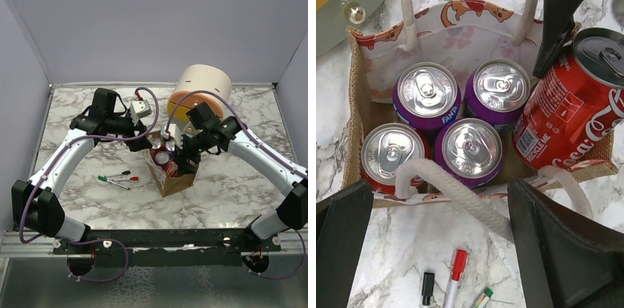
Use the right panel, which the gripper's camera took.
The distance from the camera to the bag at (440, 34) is 28.3 centimetres.
